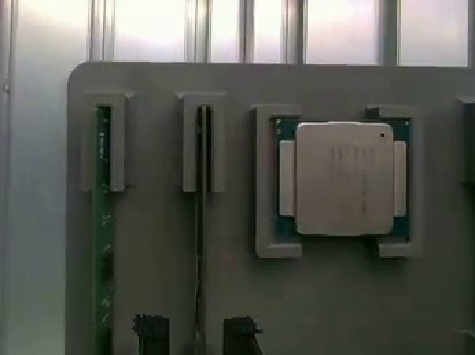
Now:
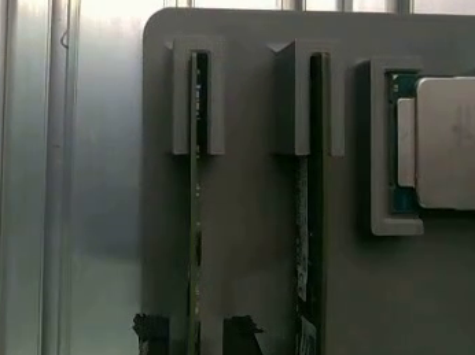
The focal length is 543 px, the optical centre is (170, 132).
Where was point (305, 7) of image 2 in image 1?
[209, 54]
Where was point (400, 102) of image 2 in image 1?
[282, 143]
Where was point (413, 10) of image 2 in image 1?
[305, 56]
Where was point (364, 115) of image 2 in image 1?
[253, 154]
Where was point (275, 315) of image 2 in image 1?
[178, 323]
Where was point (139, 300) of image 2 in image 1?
[64, 309]
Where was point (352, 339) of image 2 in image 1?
hidden
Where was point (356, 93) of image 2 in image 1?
[249, 134]
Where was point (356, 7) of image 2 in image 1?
[254, 57]
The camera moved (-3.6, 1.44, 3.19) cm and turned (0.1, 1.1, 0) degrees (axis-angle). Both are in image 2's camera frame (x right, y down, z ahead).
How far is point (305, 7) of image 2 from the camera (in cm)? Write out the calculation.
Match in image 1: (209, 54)
Lens distortion: small
Without the rotation = (209, 54) rotated by (-0.1, -1.1, 0) degrees = (199, 55)
Disparity in x = 199 - 305 = -106 px
Pixels from centre = 199 - 170 = 29 px
Depth = (focal length * move right - pixels from centre * move ahead) / disparity = (543 * (-3.6) - 29 * 3.19) / (-106) = (-1954.8 - 92.51) / (-106) = -2047.31 / (-106) = 19.3 cm
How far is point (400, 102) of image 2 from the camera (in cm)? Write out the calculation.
Match in image 1: (282, 143)
Lens distortion: small
Without the rotation = (282, 143) rotated by (-0.1, -1.1, 0) degrees = (271, 144)
Disparity in x = 271 - 400 = -129 px
Pixels from centre = 271 - 170 = 101 px
Depth = (focal length * move right - pixels from centre * move ahead) / disparity = (543 * (-3.6) - 101 * 3.19) / (-129) = (-1954.8 - 322.19) / (-129) = -2276.99 / (-129) = 17.7 cm
